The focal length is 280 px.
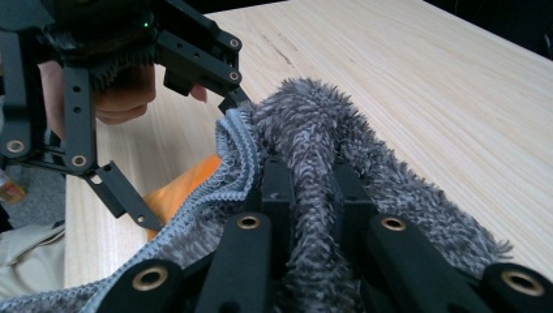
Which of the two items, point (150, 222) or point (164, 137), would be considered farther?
point (164, 137)

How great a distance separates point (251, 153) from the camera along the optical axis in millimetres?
113

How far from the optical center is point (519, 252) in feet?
0.646

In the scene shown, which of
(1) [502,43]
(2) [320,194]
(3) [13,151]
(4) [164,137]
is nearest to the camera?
(2) [320,194]

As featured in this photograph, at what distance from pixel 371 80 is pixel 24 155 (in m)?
0.325

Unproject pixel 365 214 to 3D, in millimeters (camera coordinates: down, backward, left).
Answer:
(16, -77, -25)

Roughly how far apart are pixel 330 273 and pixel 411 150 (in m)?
0.218

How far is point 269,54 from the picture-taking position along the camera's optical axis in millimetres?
377

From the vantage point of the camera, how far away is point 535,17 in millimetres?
1188

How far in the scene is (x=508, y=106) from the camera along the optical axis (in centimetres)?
30.7

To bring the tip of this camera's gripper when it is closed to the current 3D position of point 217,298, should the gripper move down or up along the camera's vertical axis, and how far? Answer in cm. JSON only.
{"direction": "down", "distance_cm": 1.7}

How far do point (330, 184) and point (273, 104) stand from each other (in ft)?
0.178

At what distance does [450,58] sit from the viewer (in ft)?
1.236

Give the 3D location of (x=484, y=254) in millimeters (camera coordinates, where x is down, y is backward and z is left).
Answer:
(31, -89, -66)

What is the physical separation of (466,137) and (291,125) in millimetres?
240

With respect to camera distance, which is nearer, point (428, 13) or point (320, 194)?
point (320, 194)

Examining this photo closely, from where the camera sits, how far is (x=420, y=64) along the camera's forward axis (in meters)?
0.364

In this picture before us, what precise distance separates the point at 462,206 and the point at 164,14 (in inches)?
9.80

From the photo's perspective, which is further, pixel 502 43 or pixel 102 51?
pixel 502 43

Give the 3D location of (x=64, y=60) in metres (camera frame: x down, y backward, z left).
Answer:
(-0.046, -0.132, 0.099)

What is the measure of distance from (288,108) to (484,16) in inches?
61.74

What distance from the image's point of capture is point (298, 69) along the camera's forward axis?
353mm

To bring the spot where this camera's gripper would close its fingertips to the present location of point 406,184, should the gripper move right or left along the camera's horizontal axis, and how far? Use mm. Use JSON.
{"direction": "right", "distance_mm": 42}

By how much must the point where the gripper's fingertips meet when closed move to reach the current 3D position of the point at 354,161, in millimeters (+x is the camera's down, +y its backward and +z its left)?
(-7, -8, -24)

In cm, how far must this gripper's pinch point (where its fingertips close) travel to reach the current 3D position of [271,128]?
2.3

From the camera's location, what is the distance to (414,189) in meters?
0.107

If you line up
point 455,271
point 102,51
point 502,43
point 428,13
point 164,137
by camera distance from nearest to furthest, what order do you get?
point 455,271 → point 102,51 → point 164,137 → point 502,43 → point 428,13
